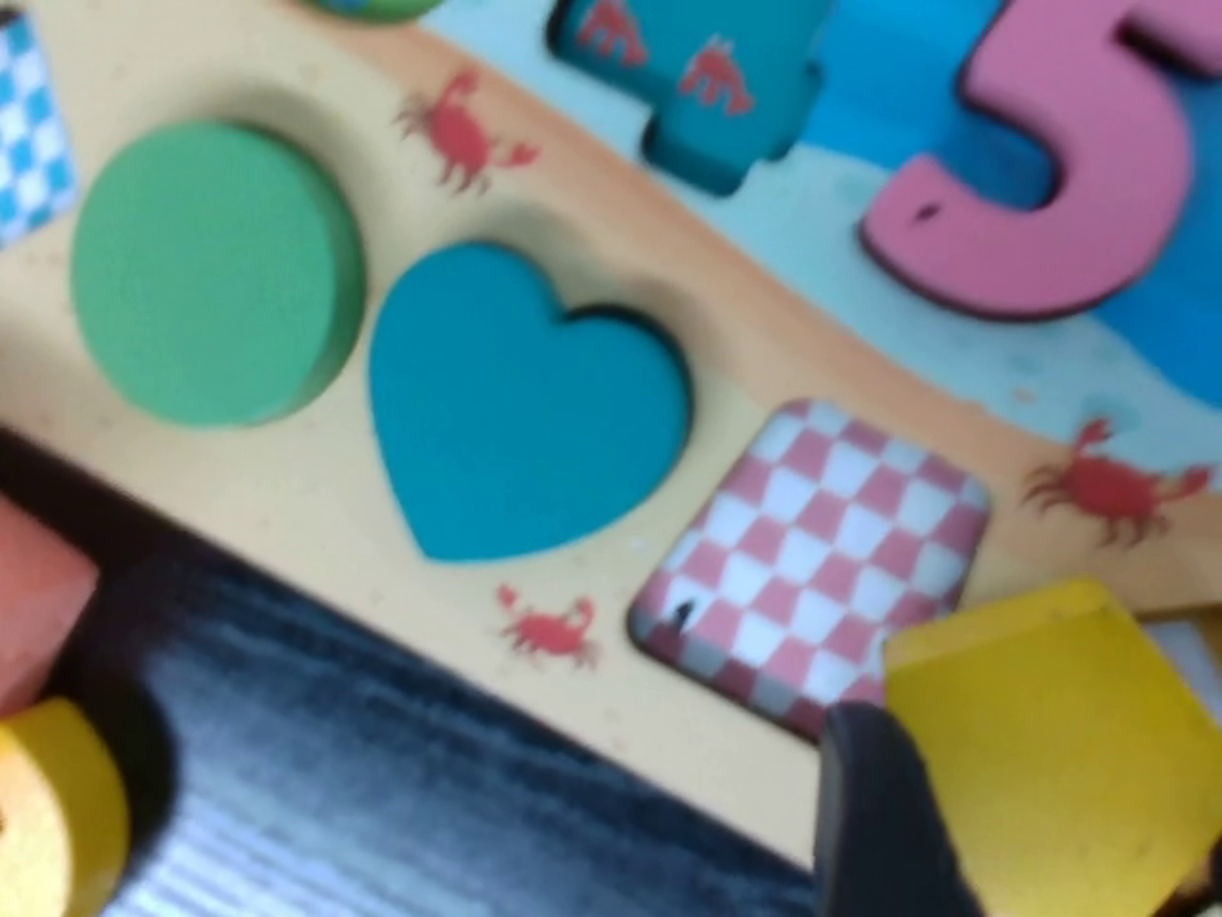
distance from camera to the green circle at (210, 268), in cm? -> 9.0 cm.
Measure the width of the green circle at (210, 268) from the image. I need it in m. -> 0.024 m.
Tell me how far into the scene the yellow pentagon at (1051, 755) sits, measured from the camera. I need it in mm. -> 85 mm.
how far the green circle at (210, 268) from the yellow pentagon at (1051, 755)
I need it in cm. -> 7.3 cm.
